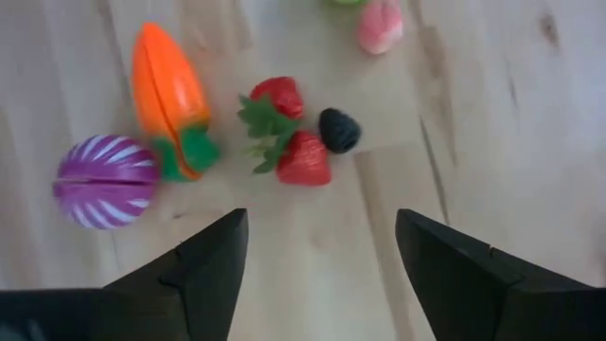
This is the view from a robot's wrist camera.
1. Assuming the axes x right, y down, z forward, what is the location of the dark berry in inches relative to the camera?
(0.8, -0.9, 7.0)
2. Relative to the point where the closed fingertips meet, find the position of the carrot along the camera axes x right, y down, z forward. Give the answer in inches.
(-3.2, -2.4, 2.4)
